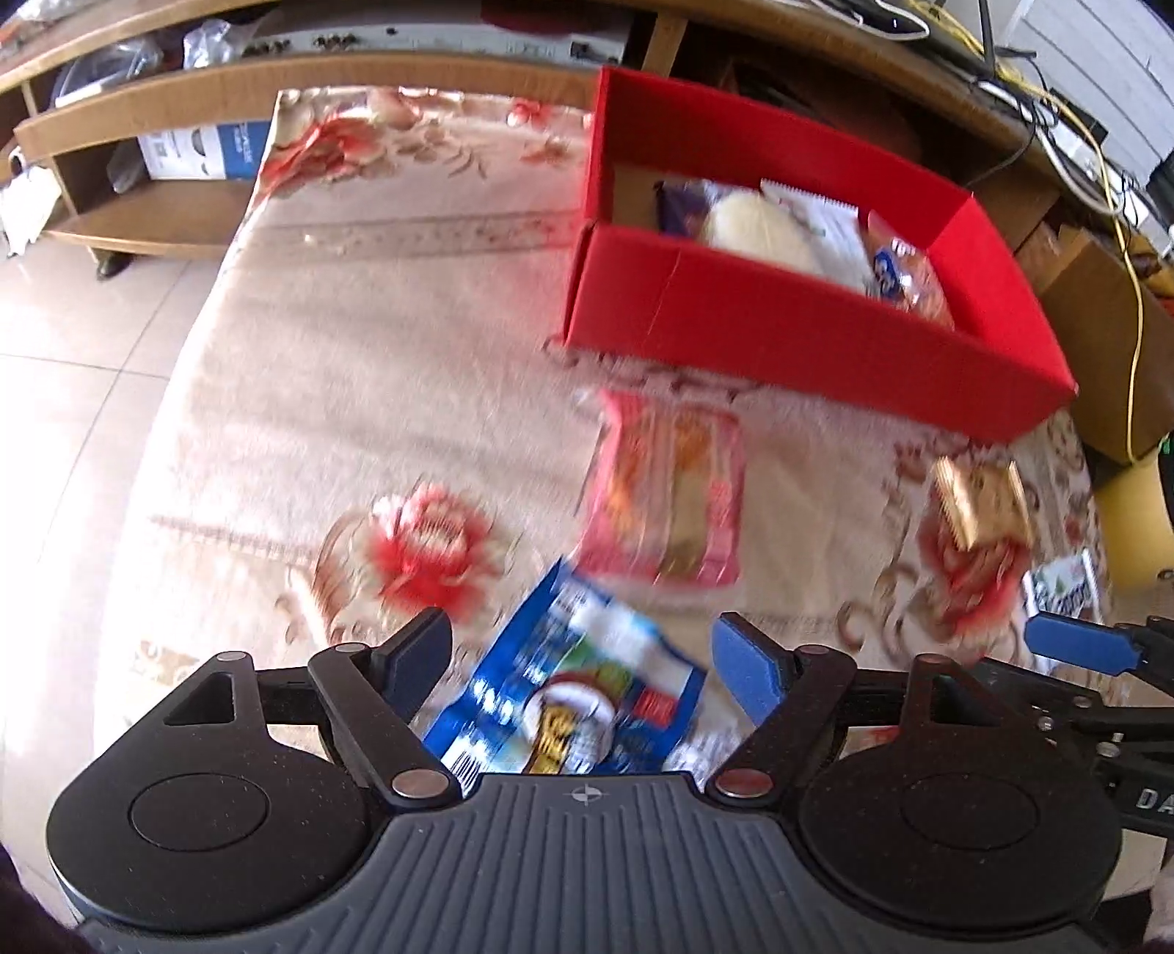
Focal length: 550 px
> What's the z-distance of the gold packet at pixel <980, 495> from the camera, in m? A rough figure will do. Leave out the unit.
0.24
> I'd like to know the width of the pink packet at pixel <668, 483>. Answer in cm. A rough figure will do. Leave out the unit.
6
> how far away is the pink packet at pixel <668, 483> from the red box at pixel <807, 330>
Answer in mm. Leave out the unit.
95
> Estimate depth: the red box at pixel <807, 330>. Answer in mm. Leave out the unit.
210
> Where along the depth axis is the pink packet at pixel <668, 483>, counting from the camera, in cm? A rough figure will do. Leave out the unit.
19
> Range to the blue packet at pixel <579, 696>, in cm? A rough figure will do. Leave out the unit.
16
